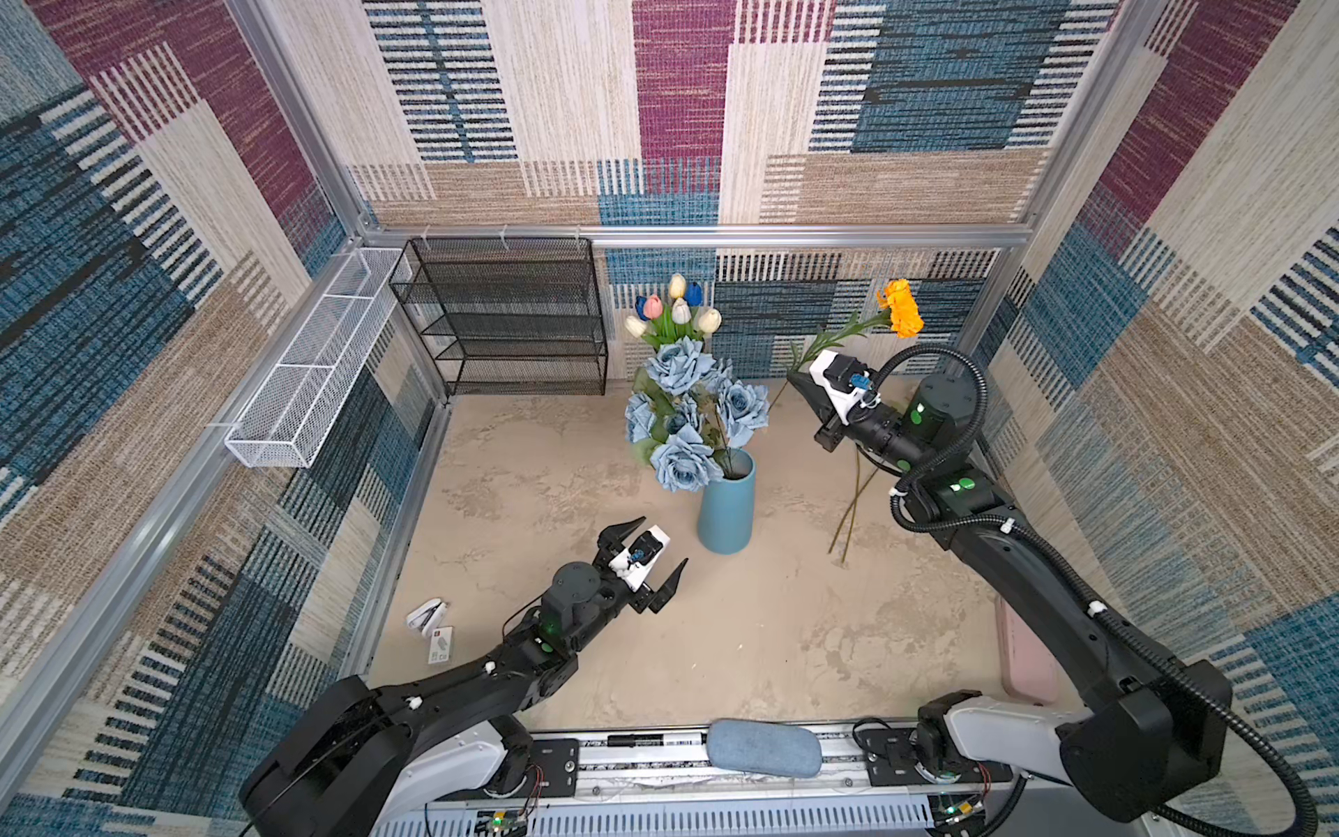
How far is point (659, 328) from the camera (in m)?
0.993
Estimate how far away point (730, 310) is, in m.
1.145
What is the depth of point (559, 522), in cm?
100.7
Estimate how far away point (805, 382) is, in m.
0.669
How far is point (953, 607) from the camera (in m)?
0.902
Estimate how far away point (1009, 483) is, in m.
1.080
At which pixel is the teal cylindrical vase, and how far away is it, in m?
(727, 506), 0.837 m
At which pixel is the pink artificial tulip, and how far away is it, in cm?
(653, 308), 93.2 cm
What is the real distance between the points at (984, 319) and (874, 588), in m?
0.638
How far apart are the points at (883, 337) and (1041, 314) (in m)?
0.312
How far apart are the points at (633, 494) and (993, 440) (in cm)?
77.4
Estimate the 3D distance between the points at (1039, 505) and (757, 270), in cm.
70.4
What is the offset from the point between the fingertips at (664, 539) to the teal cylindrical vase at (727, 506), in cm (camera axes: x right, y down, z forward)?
9.9, -4.8, 2.6
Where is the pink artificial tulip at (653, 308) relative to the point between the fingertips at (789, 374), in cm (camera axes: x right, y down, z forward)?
-19.0, -14.3, 23.3
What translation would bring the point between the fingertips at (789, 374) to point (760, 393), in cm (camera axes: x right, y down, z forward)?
-3.1, 2.2, 4.1
